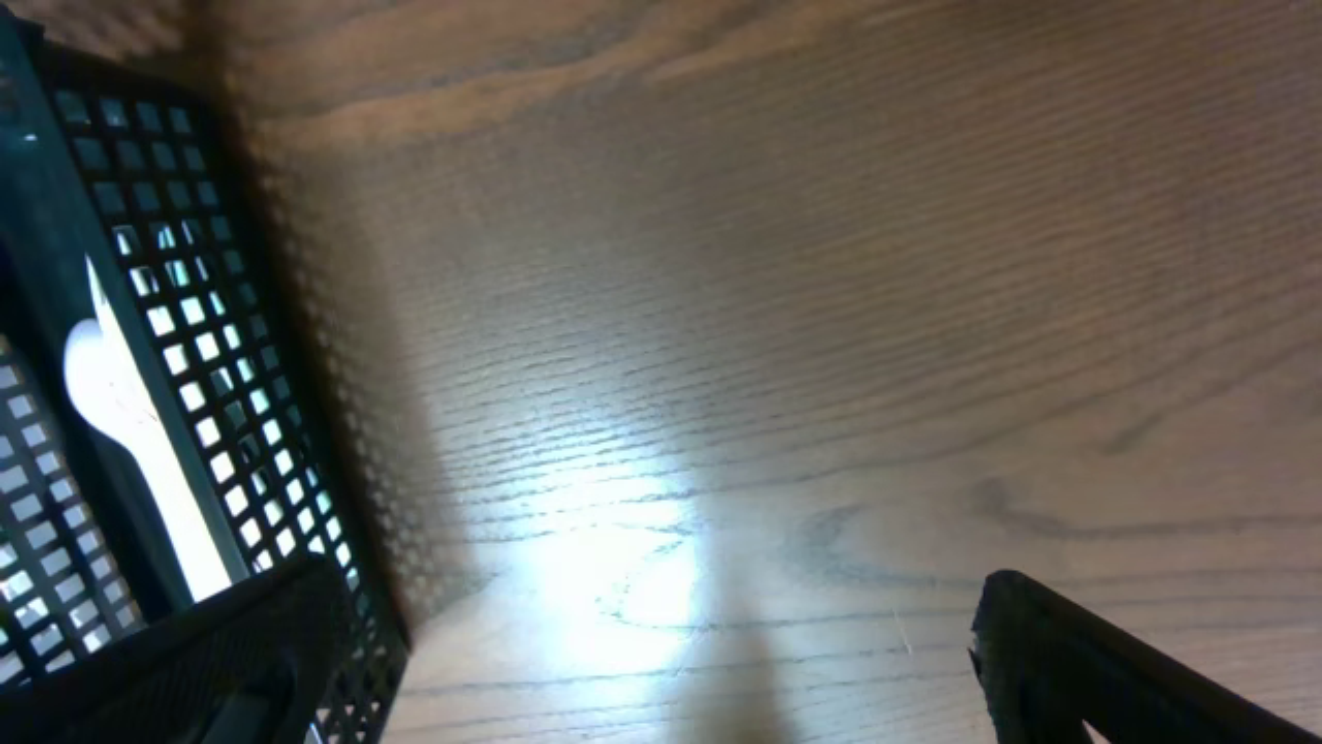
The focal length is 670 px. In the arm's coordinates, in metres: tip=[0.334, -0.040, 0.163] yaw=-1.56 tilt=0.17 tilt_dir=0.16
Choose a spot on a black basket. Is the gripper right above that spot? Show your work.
Black basket: pixel (127, 205)
Spot straight below the gripper: (668, 341)
Gap right in the picture: about -0.154 m
Gap up in the picture: about 0.053 m
Picture right, in the arm's axes = (cos(yaw), sin(yaw)) = (cos(-1.56), sin(-1.56)) = (0.011, -1.000)
Picture up, in the arm's axes = (-sin(yaw), cos(yaw)) = (1.000, 0.011)
Move = gap right * picture right + gap up * picture up = -0.154 * (0.011, -1.000) + 0.053 * (1.000, 0.011) = (0.051, 0.155) m
Target = tip + move = (0.334, -0.040) + (0.051, 0.155) = (0.385, 0.115) m
Distance to move = sqrt(0.051^2 + 0.155^2) = 0.163 m
Lined up (within 0.02 m)? 0.163 >= 0.02, so no
